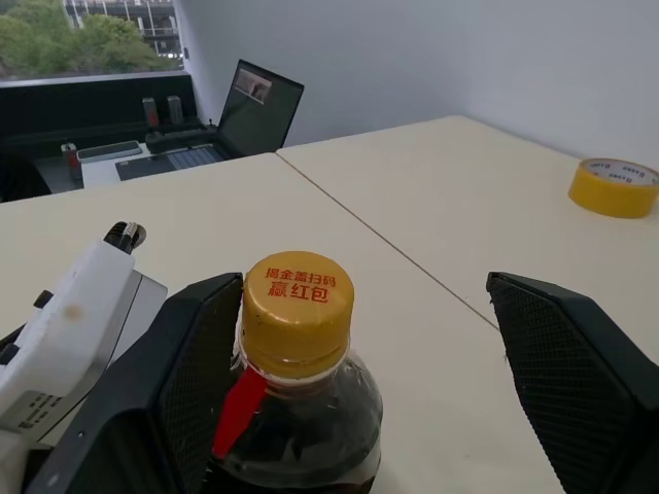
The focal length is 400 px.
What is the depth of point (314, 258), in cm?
10.4
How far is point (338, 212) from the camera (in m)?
0.461
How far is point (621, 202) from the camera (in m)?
0.436
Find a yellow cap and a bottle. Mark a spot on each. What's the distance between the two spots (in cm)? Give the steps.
Yellow cap: pixel (299, 298), depth ≈ 9.2 cm
Bottle: pixel (299, 431), depth ≈ 10.6 cm
Gap in the image plane ≈ 3.7 cm
Depth gap = 10.6 − 9.2 = 1.4 cm
Total distance = √(gap in the image plane² + depth gap²) = √(3.7² + 1.4²) = 4.0 cm
